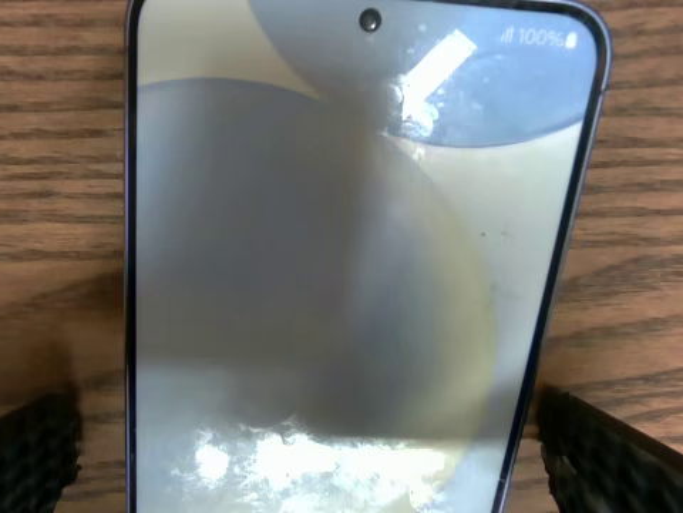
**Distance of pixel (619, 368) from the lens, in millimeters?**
Approximately 100 millimeters.

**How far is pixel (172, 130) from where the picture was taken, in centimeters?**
7.2 centimeters.

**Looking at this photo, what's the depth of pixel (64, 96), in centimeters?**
Roughly 7.7 centimeters from the viewpoint.

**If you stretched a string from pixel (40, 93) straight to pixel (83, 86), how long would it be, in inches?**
Straight line: 0.3 inches.

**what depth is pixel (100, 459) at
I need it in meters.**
Around 0.096 meters.

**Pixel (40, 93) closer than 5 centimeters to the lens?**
No.

